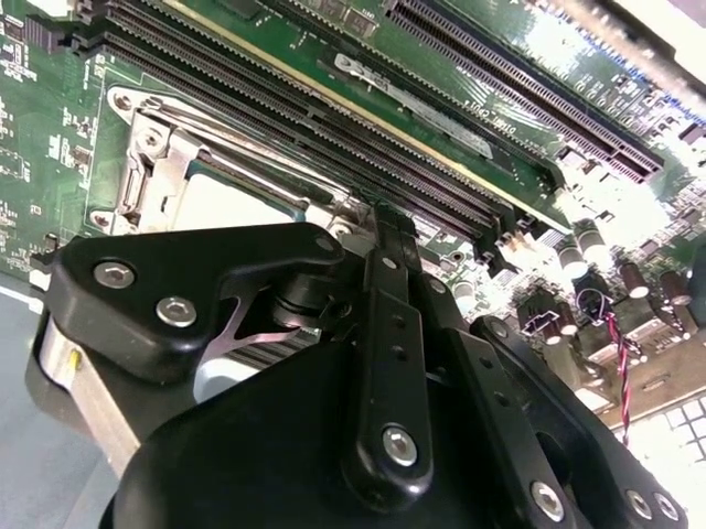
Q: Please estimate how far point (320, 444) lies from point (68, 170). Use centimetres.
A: 14.8
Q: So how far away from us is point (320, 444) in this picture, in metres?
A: 0.066
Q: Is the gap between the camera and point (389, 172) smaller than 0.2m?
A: yes
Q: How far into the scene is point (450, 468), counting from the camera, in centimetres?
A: 7.1
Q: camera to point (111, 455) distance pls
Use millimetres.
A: 68
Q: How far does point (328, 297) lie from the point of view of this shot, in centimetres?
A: 10.9
